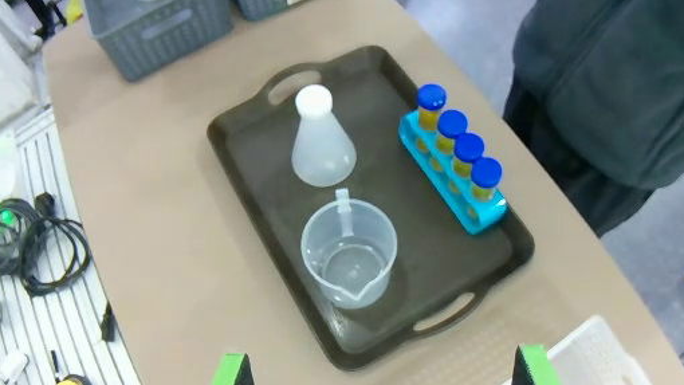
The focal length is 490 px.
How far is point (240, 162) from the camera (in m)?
0.643
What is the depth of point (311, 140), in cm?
55.7
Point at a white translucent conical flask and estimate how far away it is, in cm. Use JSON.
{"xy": [323, 152], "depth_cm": 57.7}
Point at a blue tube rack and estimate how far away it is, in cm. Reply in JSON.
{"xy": [475, 213], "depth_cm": 59.0}
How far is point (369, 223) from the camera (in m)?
0.529
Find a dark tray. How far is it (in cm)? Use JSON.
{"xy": [445, 267], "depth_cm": 59.2}
